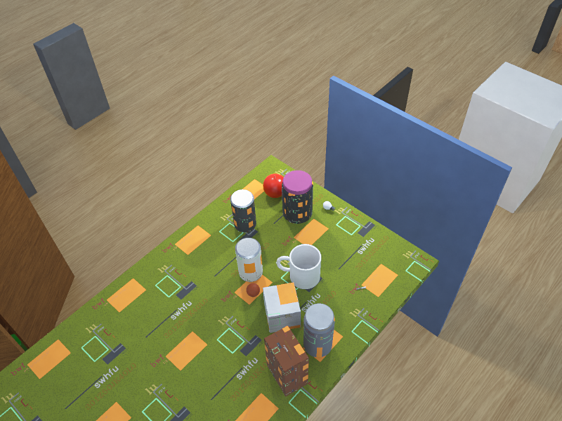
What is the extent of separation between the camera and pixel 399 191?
1982 millimetres

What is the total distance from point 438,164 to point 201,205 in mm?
1470

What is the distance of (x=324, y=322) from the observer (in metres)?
1.259

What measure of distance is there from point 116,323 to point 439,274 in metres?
1.239

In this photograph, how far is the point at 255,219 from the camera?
5.262 feet

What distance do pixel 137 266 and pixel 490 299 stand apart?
1.683 metres

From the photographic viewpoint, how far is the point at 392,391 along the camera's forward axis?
2.262 metres

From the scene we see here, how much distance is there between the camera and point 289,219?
1.621 metres

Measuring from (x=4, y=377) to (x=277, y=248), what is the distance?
0.767m

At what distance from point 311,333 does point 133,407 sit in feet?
1.499

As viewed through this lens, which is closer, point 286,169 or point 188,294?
point 188,294

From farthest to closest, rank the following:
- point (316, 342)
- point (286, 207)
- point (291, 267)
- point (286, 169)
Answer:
1. point (286, 169)
2. point (286, 207)
3. point (291, 267)
4. point (316, 342)

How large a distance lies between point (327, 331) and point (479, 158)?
742 millimetres

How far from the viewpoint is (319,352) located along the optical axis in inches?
52.76

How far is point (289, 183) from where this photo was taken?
153.8cm

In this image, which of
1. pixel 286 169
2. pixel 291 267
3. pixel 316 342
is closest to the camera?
pixel 316 342

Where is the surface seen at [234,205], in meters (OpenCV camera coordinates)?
(-0.129, -0.013, 1.528)

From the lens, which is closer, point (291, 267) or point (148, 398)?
point (148, 398)

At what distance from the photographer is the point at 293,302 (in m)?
1.371

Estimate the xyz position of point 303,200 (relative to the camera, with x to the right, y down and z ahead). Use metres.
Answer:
(0.064, -0.029, 1.547)

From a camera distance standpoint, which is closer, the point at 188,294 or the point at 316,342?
the point at 316,342

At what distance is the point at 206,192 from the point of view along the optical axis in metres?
2.965

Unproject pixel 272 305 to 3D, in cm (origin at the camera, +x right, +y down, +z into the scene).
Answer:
(-2.2, 23.6, 136.8)
